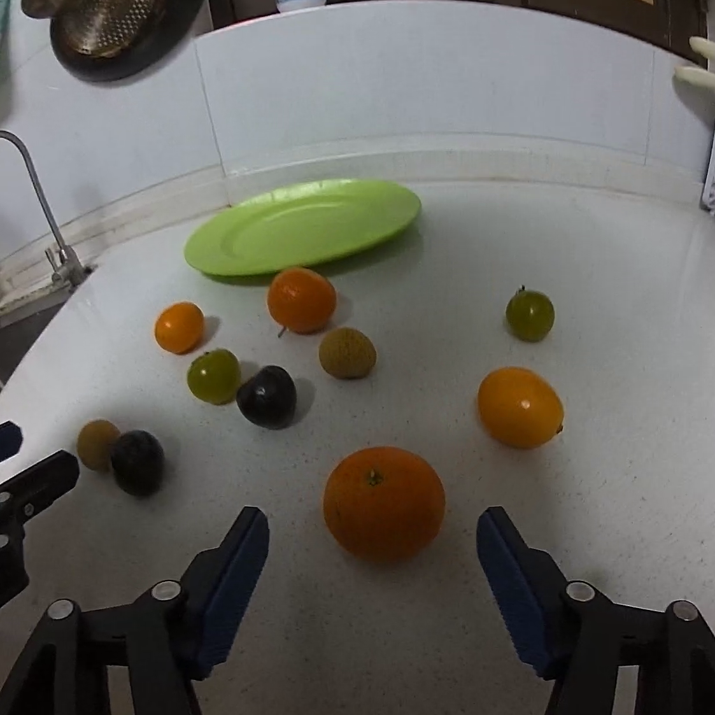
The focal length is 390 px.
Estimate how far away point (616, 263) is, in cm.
26.8
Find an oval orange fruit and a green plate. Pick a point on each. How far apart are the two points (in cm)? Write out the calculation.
Oval orange fruit: at (382, 496), depth ≈ 11.7 cm
Green plate: at (311, 223), depth ≈ 34.3 cm
Offset in the image plane ≈ 21.1 cm
Depth offset = 34.3 − 11.7 = 22.6 cm
Total distance = √(offset in the image plane² + depth offset²) = √(21.1² + 22.6²) = 30.9 cm
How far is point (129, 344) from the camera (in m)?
0.251
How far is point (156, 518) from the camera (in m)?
0.153
